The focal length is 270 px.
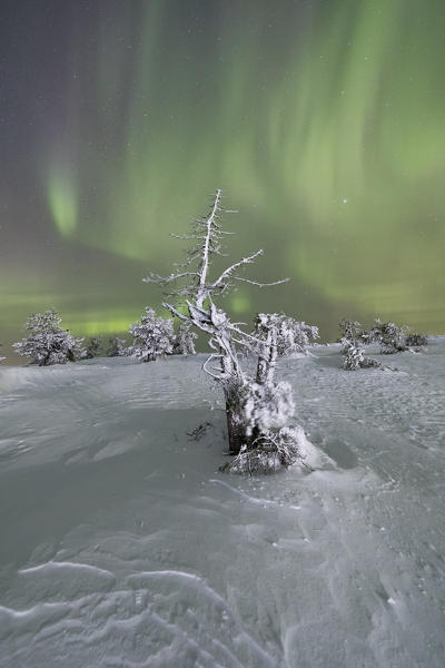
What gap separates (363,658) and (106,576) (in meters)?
2.40

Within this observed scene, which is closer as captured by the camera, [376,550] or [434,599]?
[434,599]

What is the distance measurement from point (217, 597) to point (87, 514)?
2.27 meters

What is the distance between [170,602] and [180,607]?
4.1 inches

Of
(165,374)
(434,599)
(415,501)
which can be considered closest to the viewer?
(434,599)

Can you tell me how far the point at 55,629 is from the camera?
7.26 ft

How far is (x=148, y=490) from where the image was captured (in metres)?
4.56

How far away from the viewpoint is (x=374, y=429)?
24.9ft

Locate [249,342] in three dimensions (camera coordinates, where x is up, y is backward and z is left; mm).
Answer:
(-198, -6316, -647)

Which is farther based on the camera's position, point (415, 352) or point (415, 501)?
point (415, 352)

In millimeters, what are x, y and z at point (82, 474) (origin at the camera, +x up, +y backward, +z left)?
(-2901, -5480, 2878)

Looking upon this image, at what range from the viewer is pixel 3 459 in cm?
670

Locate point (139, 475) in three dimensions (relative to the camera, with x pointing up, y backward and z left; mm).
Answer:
(-2792, -5234, 1632)

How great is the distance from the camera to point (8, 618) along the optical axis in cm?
226

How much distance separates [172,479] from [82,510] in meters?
1.55

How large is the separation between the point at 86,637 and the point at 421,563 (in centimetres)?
355

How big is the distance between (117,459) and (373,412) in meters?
8.21

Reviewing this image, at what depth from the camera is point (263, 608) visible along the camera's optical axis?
2.52m

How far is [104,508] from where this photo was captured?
3979 mm

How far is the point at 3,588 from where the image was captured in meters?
2.58

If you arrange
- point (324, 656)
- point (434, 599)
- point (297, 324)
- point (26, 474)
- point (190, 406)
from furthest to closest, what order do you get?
point (297, 324), point (190, 406), point (26, 474), point (434, 599), point (324, 656)

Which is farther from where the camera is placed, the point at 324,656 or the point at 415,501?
the point at 415,501

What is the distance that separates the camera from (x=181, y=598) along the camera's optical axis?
2529 mm
